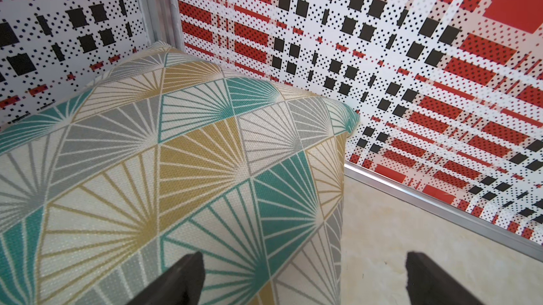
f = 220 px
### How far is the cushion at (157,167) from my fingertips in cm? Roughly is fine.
About 14 centimeters

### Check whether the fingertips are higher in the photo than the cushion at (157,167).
No

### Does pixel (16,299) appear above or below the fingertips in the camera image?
Below

